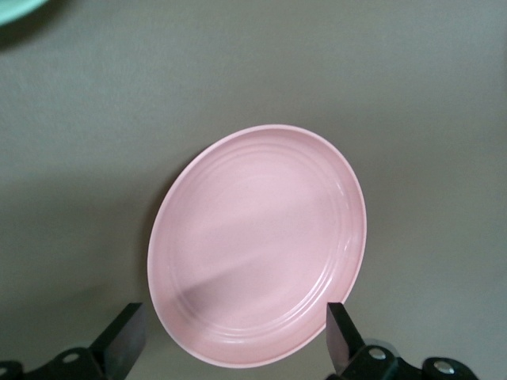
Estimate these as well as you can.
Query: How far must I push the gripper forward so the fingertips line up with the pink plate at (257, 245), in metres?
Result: Roughly 0.098 m.
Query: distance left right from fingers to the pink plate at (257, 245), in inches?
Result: 0.5 in to the right.
